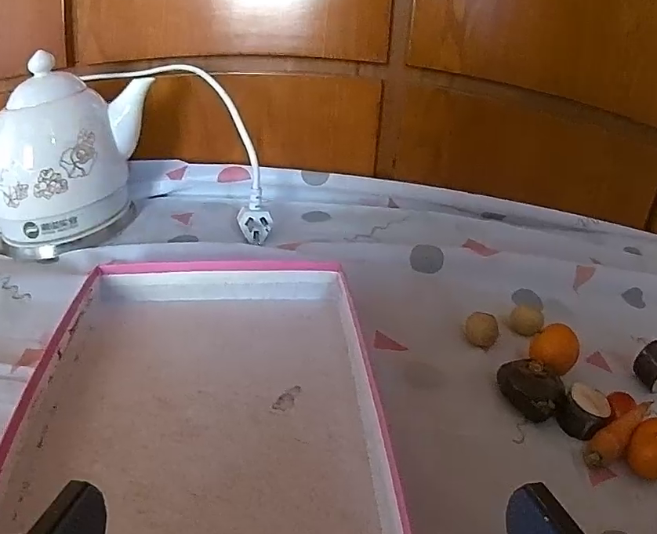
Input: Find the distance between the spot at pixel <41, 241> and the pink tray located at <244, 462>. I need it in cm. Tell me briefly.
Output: The spot at pixel <41, 241> and the pink tray located at <244, 462> are 31.6 centimetres apart.
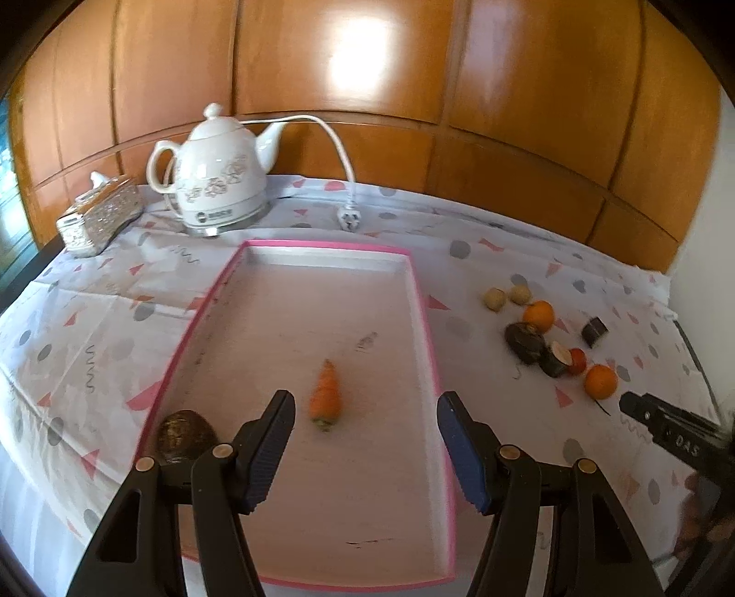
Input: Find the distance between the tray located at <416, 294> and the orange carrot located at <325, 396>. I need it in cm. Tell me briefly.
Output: The tray located at <416, 294> and the orange carrot located at <325, 396> are 12.2 centimetres apart.
